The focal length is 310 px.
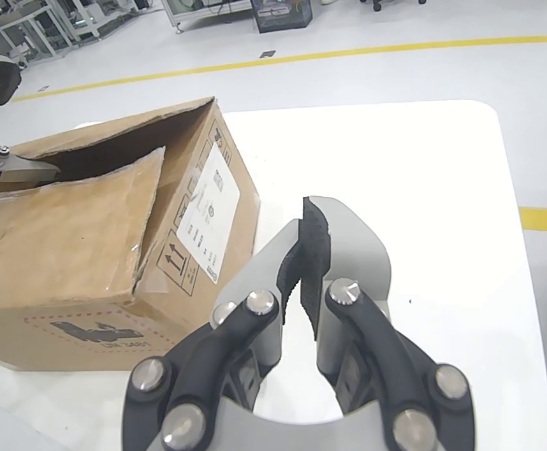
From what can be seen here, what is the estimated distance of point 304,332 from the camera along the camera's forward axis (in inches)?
12.51

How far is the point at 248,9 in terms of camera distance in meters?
3.01

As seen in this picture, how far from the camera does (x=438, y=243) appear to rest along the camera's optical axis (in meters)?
0.33

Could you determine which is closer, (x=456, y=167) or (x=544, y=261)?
(x=456, y=167)

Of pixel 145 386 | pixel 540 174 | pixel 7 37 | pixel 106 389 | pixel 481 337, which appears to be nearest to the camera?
pixel 145 386

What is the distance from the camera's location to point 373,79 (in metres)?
1.76

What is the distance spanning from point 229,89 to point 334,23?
1.18 m

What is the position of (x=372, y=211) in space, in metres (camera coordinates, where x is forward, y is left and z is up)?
(0.386, -0.124, 0.018)

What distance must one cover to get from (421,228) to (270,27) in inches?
116.75

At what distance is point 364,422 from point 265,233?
0.36 meters

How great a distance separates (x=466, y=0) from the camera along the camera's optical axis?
2202mm

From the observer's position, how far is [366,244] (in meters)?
0.10

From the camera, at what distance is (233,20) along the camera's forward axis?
322.1 centimetres

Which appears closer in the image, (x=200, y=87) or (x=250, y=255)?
(x=250, y=255)

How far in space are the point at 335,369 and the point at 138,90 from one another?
2966 mm

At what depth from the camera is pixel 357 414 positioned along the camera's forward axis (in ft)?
0.20

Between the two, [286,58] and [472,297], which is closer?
[472,297]

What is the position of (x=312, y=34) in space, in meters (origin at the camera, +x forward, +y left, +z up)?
(2.430, -0.301, 1.567)

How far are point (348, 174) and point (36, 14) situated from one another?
5508mm

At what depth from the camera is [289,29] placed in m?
2.64

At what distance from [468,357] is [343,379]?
0.23 meters

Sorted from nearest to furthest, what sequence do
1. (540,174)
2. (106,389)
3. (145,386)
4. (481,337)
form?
(145,386), (481,337), (106,389), (540,174)

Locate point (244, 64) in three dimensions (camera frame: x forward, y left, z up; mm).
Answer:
(2366, 240, 1247)
